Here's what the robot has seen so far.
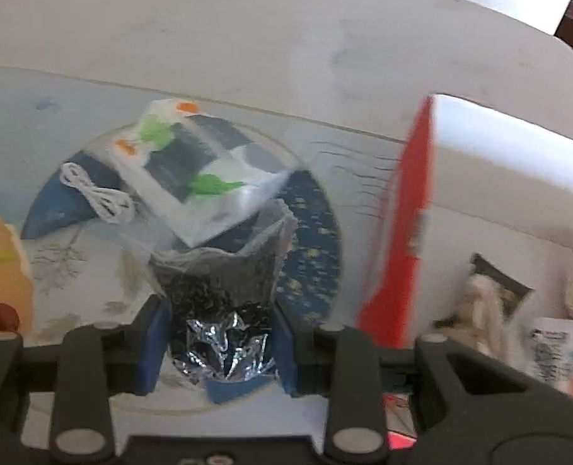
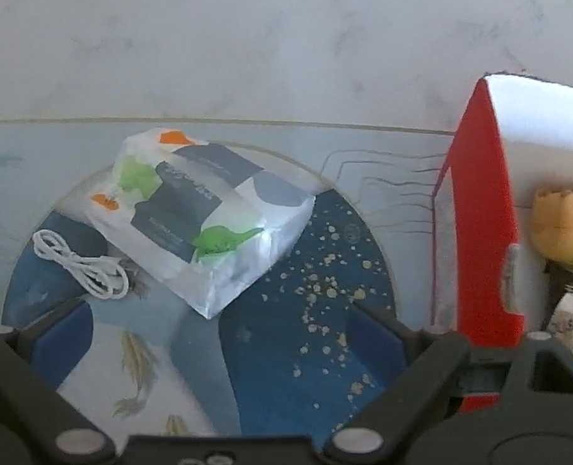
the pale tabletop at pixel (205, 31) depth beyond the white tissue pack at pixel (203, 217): 13.9 centimetres.
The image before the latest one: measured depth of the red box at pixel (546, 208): 33.5 centimetres.
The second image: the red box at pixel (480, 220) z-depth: 20.6 centimetres.
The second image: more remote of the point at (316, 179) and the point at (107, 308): The point at (316, 179).
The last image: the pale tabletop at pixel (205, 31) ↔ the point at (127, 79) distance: 8.4 centimetres.
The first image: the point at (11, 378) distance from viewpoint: 7.1 centimetres.
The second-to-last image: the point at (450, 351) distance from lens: 9.0 centimetres.
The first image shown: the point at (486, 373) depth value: 8.0 centimetres.
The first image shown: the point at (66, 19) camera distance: 45.3 centimetres.
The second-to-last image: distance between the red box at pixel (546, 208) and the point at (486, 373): 31.1 centimetres.
